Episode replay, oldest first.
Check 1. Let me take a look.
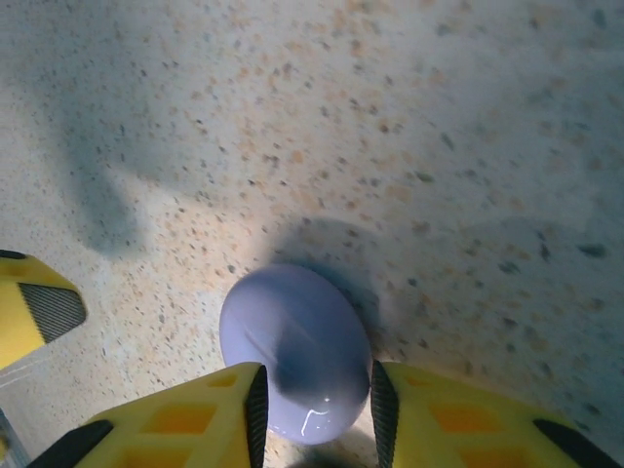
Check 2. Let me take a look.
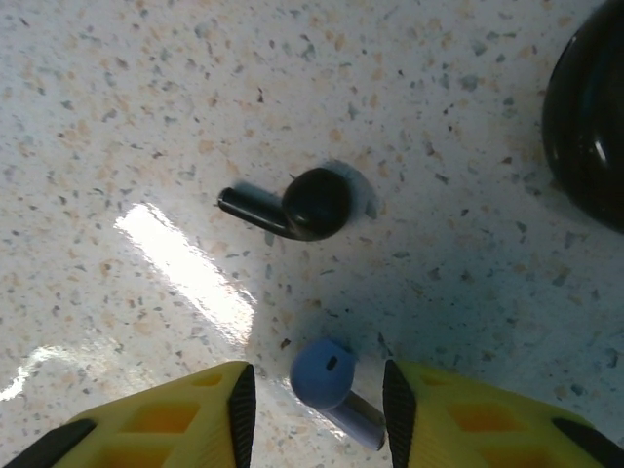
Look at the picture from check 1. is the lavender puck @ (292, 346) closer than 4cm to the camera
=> No.
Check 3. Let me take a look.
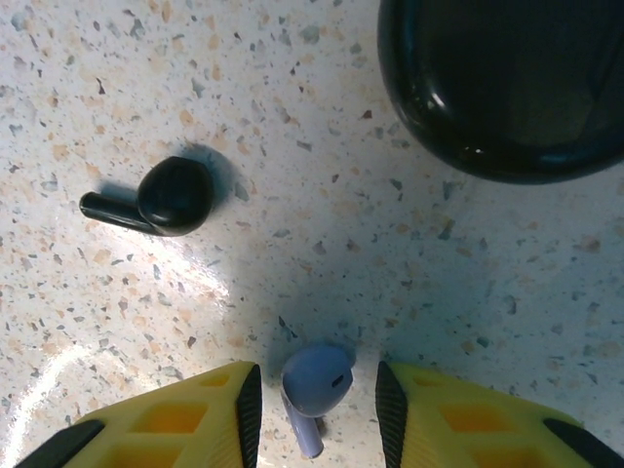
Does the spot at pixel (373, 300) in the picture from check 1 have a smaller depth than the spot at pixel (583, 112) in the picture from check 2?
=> No.
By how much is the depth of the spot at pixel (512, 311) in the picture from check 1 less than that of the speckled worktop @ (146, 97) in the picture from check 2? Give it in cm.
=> 2.1cm.
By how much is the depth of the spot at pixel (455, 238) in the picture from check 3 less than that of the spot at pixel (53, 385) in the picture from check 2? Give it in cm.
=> 4.3cm.
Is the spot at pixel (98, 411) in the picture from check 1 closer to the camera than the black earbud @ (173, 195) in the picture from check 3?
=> No.
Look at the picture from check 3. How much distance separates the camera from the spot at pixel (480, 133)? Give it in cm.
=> 5.8cm.
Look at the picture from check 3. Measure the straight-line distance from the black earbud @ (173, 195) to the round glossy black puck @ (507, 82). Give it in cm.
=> 6.2cm.
